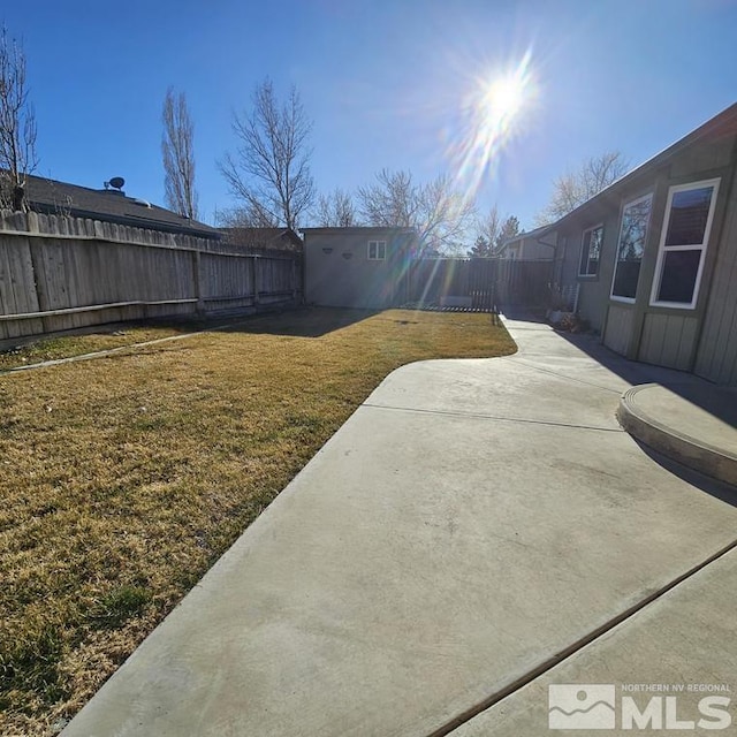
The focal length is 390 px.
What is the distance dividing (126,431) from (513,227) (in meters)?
48.7

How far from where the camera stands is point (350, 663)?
1.39 m

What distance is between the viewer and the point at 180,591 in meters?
1.71

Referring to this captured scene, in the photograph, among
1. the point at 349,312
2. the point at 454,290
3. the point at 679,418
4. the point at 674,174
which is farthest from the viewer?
the point at 454,290

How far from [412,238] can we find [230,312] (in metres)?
8.33

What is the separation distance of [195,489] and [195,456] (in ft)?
1.62

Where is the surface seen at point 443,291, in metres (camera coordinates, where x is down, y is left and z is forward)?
(-3.23, -3.18, 16.47)

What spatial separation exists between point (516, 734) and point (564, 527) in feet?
4.00

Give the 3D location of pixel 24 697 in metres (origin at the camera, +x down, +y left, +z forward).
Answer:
(1.06, 1.11, 1.26)

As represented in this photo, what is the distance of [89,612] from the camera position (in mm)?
1588

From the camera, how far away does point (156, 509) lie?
2295 millimetres

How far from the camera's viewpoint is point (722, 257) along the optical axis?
4945 millimetres

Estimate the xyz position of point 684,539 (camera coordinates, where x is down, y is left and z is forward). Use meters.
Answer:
(0.92, -1.70, 2.09)

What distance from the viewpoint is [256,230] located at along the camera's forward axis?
19.9 metres

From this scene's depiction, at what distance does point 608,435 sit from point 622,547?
1665 mm

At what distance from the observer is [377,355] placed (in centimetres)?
661

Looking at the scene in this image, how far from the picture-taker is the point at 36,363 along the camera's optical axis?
5.39 meters

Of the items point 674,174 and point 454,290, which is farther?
point 454,290

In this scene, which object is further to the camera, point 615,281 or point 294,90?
point 294,90

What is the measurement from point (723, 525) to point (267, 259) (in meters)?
13.2

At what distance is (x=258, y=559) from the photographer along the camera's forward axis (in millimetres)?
1917

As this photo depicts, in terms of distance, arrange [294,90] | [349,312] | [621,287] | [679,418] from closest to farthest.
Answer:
[679,418]
[621,287]
[349,312]
[294,90]

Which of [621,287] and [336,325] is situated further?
[336,325]
